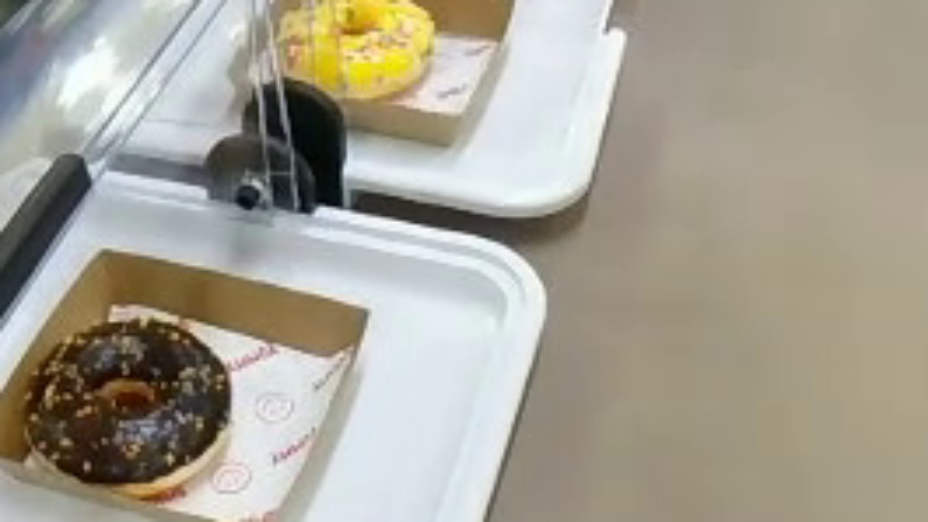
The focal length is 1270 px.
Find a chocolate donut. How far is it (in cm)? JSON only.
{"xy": [134, 397], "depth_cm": 54.7}
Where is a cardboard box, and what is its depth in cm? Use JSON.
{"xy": [274, 313], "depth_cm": 59.5}
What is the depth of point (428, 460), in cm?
55.5
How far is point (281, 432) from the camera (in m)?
0.566
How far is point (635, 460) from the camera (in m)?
0.565
